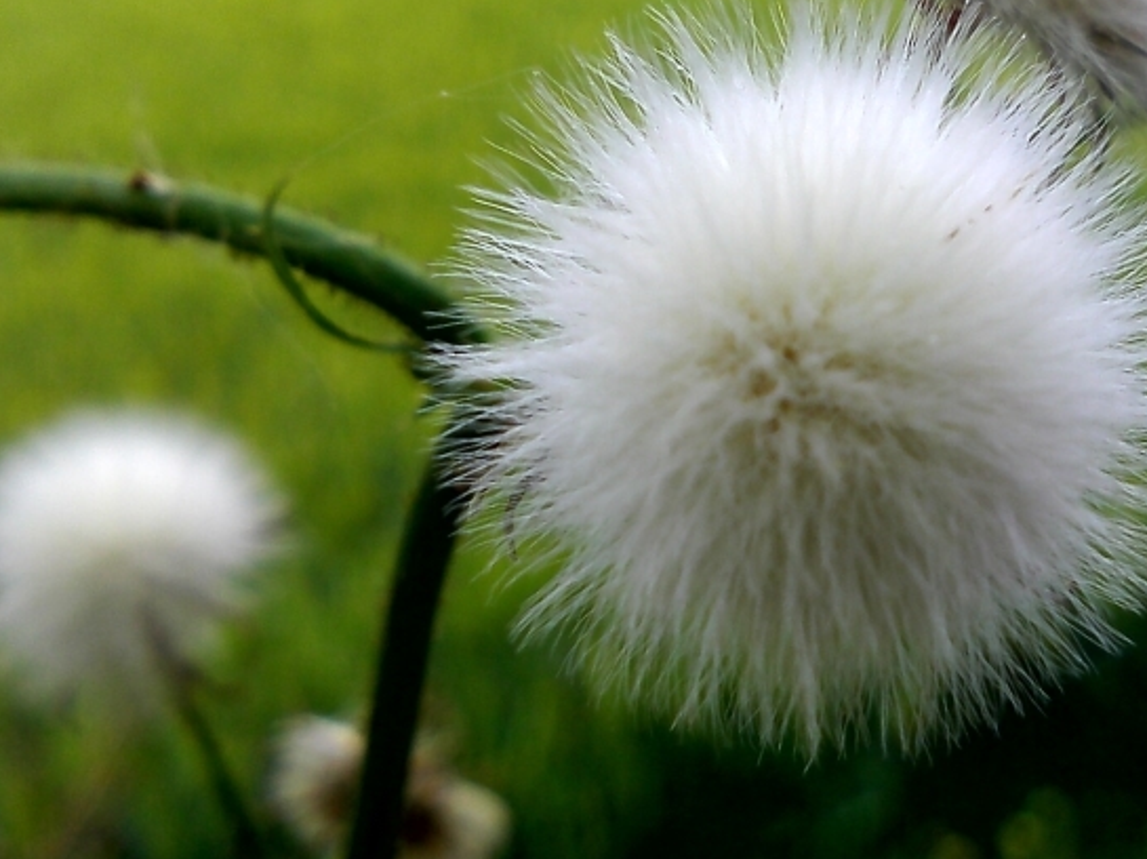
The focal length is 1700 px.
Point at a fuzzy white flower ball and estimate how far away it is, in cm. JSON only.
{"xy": [836, 380], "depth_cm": 5.6}
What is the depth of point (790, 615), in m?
0.057
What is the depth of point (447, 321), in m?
0.061
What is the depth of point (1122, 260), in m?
0.060
